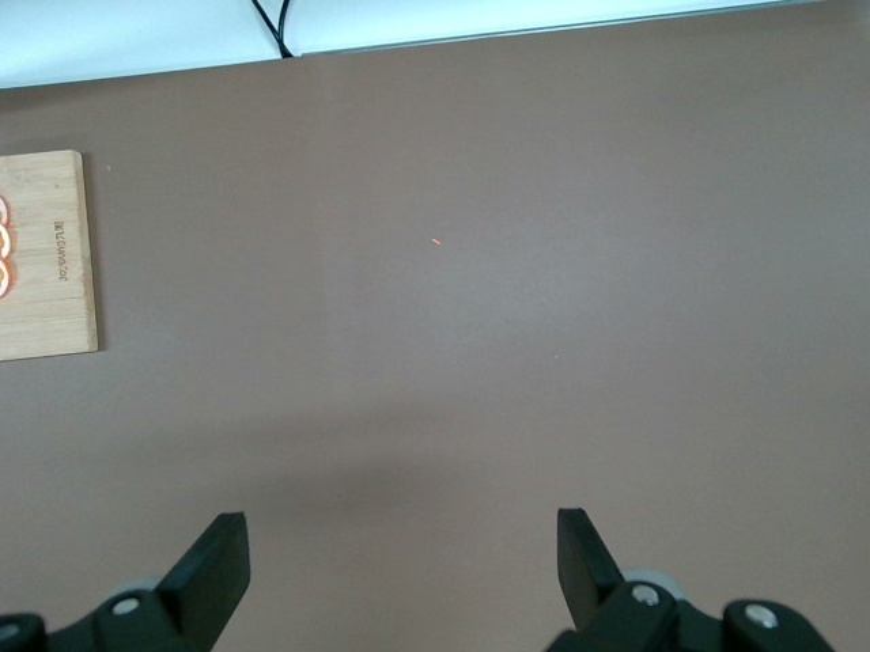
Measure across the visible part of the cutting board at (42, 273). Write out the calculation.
Physical size ≈ 23.7 cm
Opposite edges: (32, 153), (49, 355)
Size in the image = √((49 − 32)² + (355 − 153)²) = 203 px
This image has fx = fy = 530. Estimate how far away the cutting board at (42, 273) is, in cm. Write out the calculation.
Depth = focal length × physical size ÷ size in the image = 530 × 23.7 ÷ 203 = 61.9 cm
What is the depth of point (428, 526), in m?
0.612
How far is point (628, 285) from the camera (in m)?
0.615
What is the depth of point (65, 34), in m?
0.581
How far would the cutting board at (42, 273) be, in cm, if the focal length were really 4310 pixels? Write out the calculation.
Depth = focal length × physical size ÷ size in the image = 4310 × 23.7 ÷ 203 = 503.2 cm
